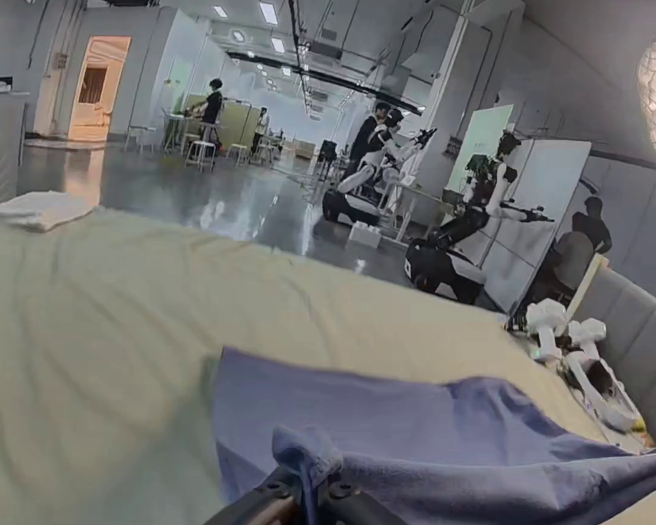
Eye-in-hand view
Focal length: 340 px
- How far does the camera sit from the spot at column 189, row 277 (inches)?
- 25.7 in.
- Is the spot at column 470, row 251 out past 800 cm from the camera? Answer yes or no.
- no
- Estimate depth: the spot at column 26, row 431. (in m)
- The camera is 0.221 m from the spot at column 26, row 431.
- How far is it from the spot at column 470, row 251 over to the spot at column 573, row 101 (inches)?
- Straight line: 227.9 in.
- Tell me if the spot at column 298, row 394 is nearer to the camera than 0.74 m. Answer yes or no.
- yes
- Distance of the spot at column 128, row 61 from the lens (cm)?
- The depth is 521.7 cm.
